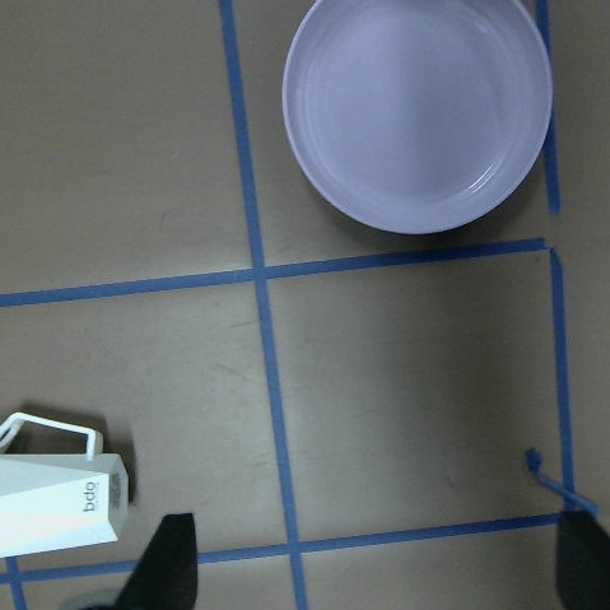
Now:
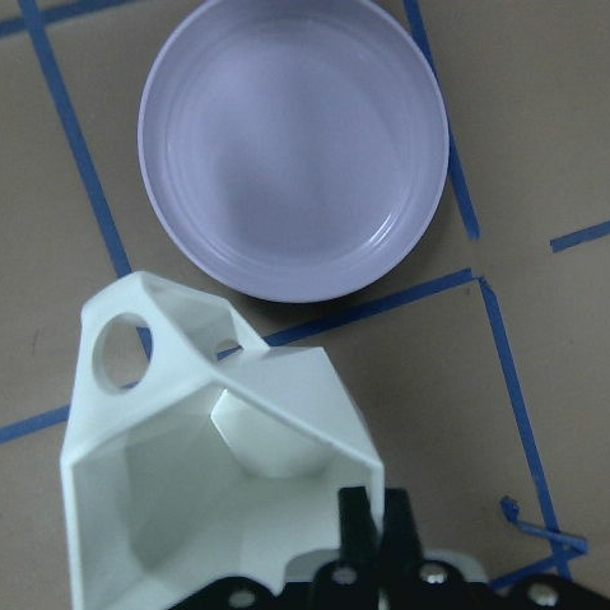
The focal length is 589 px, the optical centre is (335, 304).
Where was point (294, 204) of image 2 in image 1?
[401, 148]
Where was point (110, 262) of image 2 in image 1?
[237, 166]
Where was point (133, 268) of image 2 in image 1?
[254, 173]
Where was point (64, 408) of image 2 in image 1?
[174, 278]
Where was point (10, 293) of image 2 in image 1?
[154, 174]
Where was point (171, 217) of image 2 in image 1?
[297, 136]
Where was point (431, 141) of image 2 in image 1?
[533, 116]
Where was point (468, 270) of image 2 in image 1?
[541, 239]
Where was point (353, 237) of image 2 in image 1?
[445, 187]
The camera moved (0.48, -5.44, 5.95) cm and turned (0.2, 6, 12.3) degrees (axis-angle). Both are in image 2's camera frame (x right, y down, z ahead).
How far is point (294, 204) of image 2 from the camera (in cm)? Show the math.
Match in image 1: (401, 148)
Lens distortion: small
Without the rotation = (401, 148) rotated by (-0.2, -6, -12.3) degrees = (305, 147)
Disparity in y = 147 - 204 = -57 px
Pixels from centre = 147 - 304 = -157 px
Depth = (focal length · move down - pixels from centre · move ahead) / disparity = (589 · (-5.44) - (-157) · 5.95) / (-57) = (-3204.16 - (-934.15)) / (-57) = -2270.01 / (-57) = 39.8 cm
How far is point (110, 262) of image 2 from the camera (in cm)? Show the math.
Match in image 1: (237, 166)
Lens distortion: small
Without the rotation = (237, 166) rotated by (-0.2, -6, -12.3) degrees = (145, 196)
Disparity in y = 196 - 262 = -66 px
Pixels from centre = 196 - 304 = -108 px
Depth = (focal length · move down - pixels from centre · move ahead) / disparity = (589 · (-5.44) - (-108) · 5.95) / (-66) = (-3204.16 - (-642.6)) / (-66) = -2561.56 / (-66) = 38.8 cm
